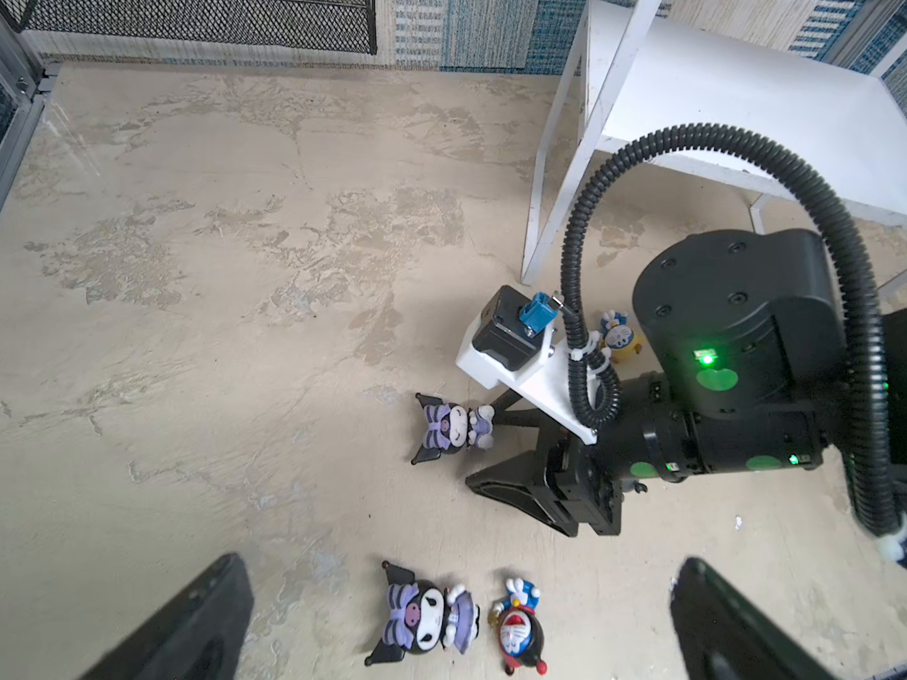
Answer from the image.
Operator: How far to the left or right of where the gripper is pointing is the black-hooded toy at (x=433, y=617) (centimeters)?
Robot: left 2.0
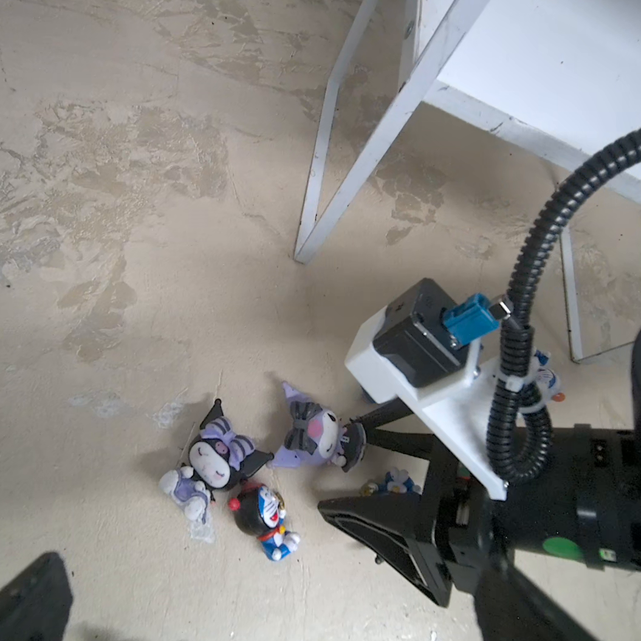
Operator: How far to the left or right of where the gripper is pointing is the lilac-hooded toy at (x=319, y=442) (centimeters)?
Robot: right 2.6
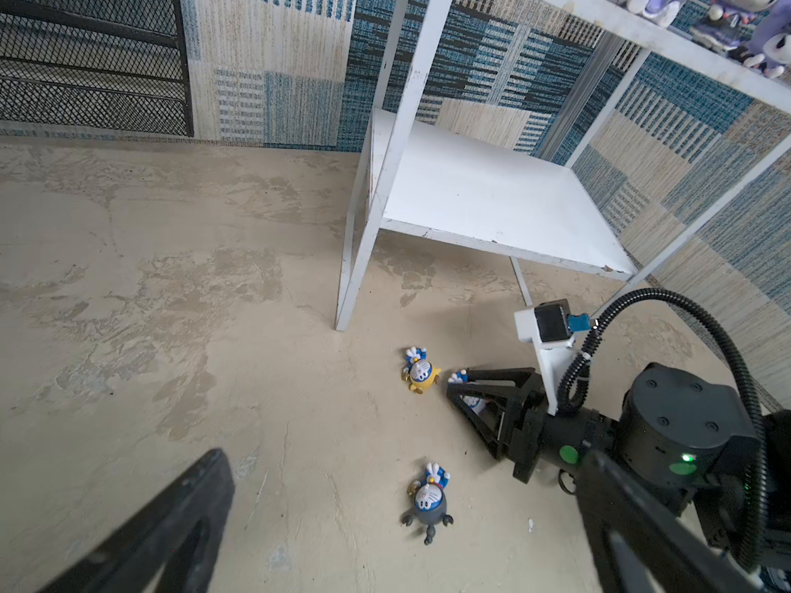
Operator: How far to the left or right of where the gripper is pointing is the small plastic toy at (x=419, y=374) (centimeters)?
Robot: right 1.1
